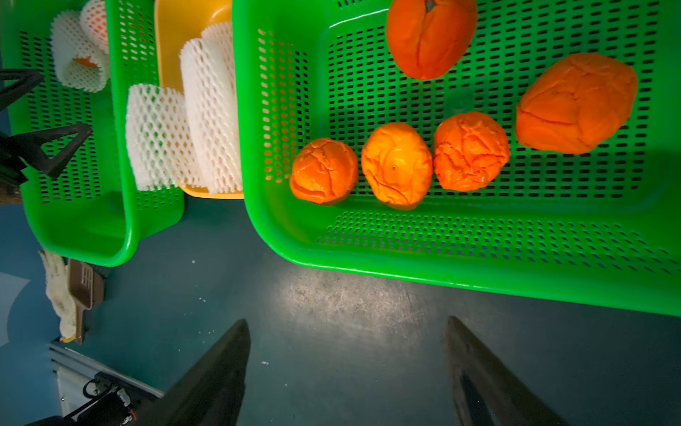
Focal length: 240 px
Prompt: What depth would a depth sensor at the camera report for the perforated green plastic basket at (568, 231) in inches?
Response: 7.4in

Prompt: How much jaw opening does the orange at (396, 153) require in inches?
Response: 2.2in

Prompt: For the log: distance between the perforated green plastic basket at (568, 231) and the orange at (396, 153) in inches?
Response: 5.8in

